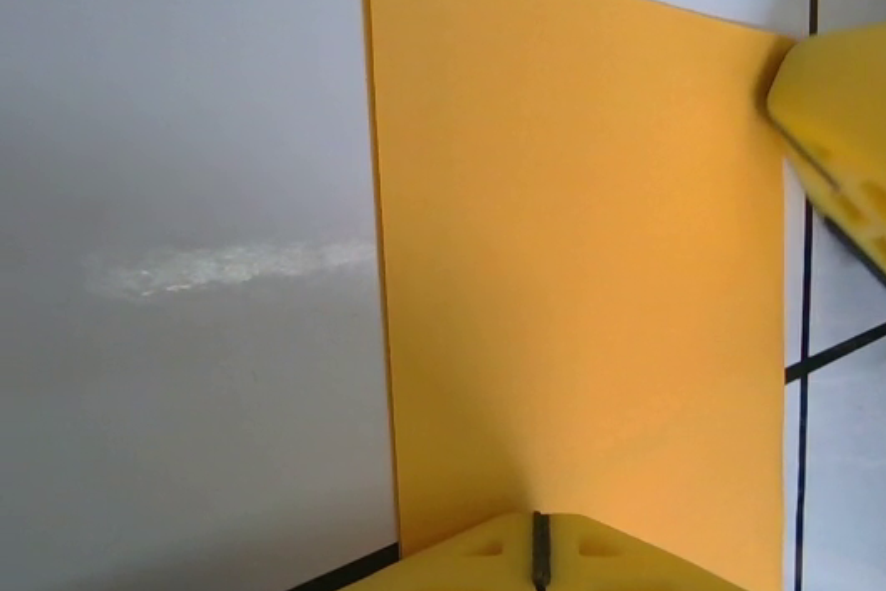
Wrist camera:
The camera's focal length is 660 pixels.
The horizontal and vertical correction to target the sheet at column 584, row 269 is 0.3 inches right and 1.3 inches up.
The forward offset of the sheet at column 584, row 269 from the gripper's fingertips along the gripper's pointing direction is 0.9 inches.
